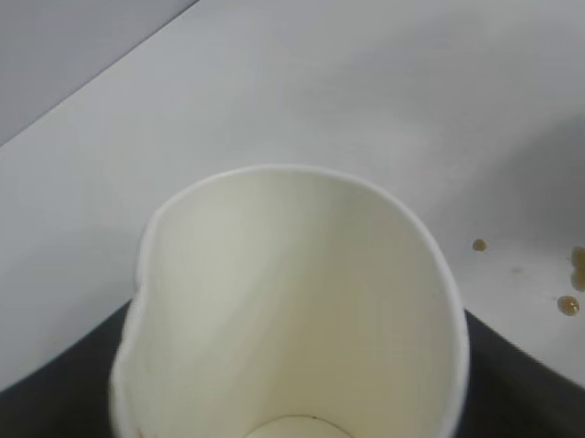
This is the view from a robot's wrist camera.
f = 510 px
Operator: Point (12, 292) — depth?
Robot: 28.1cm.
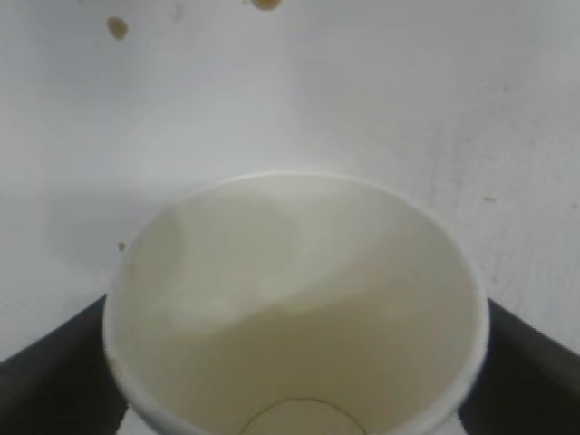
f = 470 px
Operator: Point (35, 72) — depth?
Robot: 13.9cm.
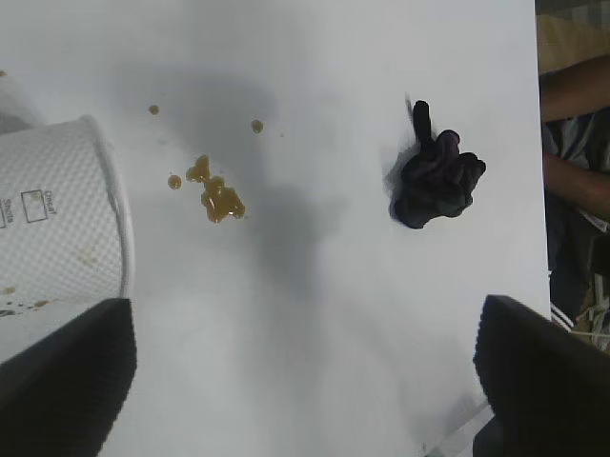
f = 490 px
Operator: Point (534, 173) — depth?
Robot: 59.5cm.
